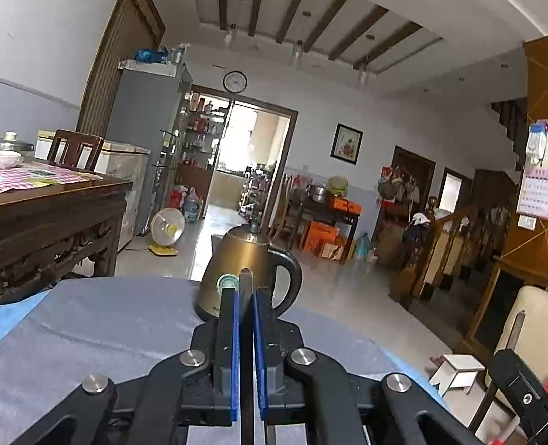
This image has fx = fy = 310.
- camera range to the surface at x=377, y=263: 4802 mm
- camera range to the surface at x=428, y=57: 2853 mm
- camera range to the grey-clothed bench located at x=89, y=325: 455 mm
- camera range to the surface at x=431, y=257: 3012 mm
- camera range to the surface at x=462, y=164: 5158 mm
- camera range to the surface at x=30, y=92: 1320 mm
